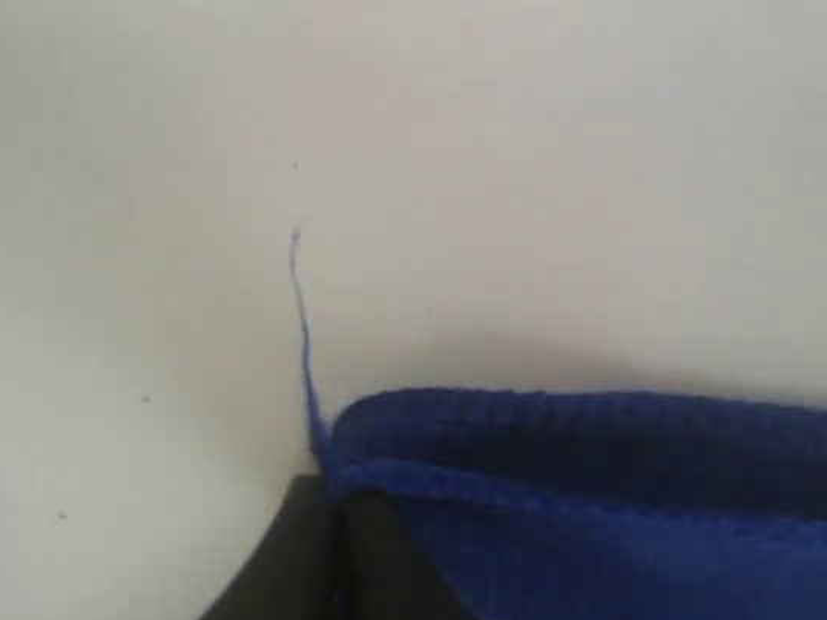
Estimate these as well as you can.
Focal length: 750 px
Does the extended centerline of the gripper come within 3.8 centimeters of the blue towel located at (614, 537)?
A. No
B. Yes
A. No
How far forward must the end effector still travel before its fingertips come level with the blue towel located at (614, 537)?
0.007 meters.
